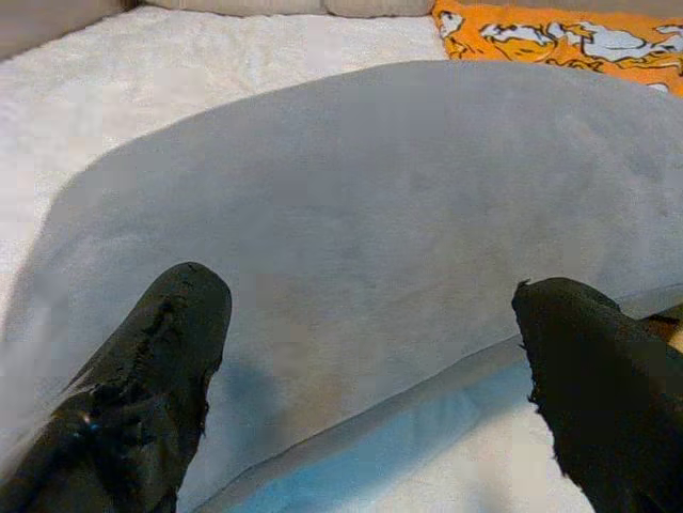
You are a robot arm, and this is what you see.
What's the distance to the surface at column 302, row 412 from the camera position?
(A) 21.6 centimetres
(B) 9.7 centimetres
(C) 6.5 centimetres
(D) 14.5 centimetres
(D)
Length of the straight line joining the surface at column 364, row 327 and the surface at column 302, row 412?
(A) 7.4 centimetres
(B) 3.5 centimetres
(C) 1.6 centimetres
(B)
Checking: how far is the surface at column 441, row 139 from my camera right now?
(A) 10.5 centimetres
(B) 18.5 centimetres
(B)
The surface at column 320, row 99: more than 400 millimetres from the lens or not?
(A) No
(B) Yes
(A)
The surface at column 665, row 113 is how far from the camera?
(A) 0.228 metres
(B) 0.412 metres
(A)
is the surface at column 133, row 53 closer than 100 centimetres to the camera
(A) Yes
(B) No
(A)
